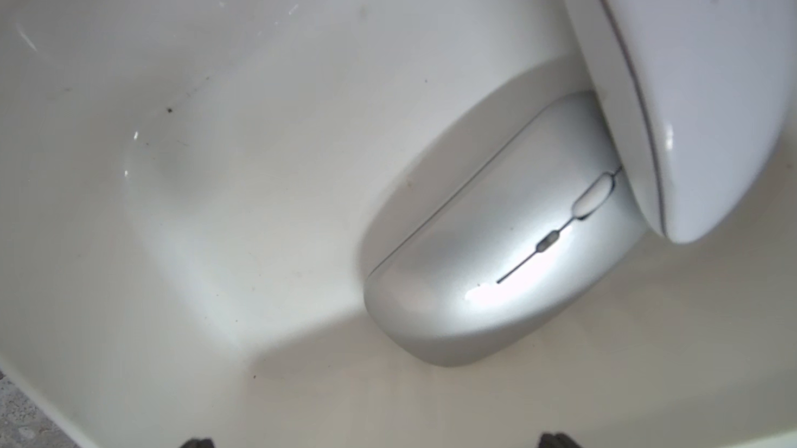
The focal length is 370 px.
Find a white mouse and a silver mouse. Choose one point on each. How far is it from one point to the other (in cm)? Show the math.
White mouse: at (681, 51), depth ~ 8.9 cm
Silver mouse: at (495, 258), depth ~ 13.6 cm
Difference in the image plane ~ 5.8 cm
Depth difference = 13.6 - 8.9 = 4.7 cm
Straight-line distance = sqrt(difference in the image plane**2 + depth difference**2) = sqrt(5.8**2 + 4.7**2) = 7.5 cm
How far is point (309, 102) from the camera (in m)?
0.13
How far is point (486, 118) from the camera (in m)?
0.13
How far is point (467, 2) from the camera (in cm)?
11.4
